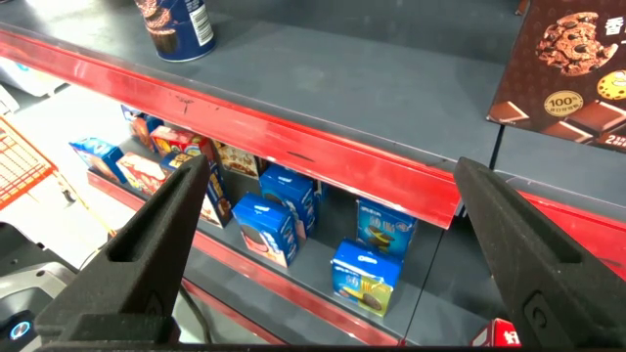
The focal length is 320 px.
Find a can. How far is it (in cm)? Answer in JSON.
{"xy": [174, 18], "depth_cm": 31.6}
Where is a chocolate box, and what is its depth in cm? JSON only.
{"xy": [559, 99], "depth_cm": 20.6}
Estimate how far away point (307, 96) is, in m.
0.289
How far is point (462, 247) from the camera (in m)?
0.633
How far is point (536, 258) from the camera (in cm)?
7.8
